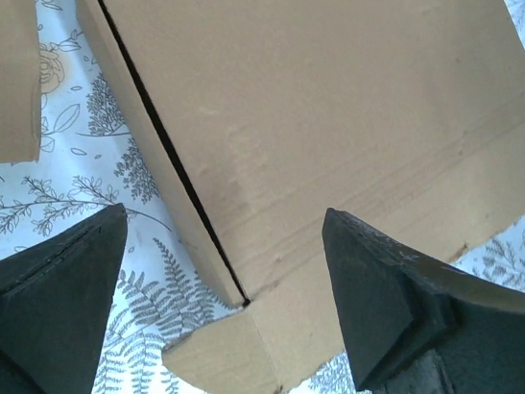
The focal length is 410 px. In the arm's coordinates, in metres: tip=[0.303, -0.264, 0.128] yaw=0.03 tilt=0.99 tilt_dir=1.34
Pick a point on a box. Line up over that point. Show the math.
Box: at (311, 58)
Spot straight below the gripper: (183, 213)
Error right in the image: about 0.070 m
Error up in the image: about 0.085 m
Image right, in the arm's axes = (cos(yaw), sin(yaw)) = (cos(0.03), sin(0.03)) = (1.000, 0.030)
Image up, in the arm's axes = (-sin(yaw), cos(yaw)) = (-0.030, 1.000)
Move = error right * image right + error up * image up = 0.070 * (1.000, 0.030) + 0.085 * (-0.030, 1.000) = (0.067, 0.087) m
New position = tip + move = (0.303, -0.264) + (0.067, 0.087) = (0.370, -0.177) m
Distance to move = sqrt(0.067^2 + 0.087^2) = 0.110 m
Lined up already (within 0.02 m)? 0.110 >= 0.02, so no
